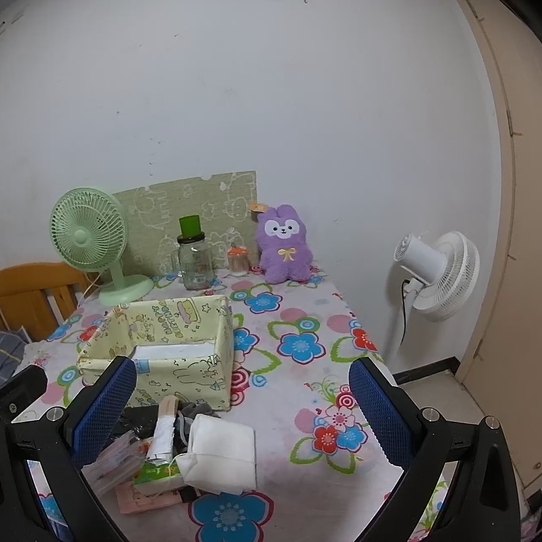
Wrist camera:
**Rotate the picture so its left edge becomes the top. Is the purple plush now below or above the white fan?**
Above

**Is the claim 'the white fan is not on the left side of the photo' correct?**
Yes

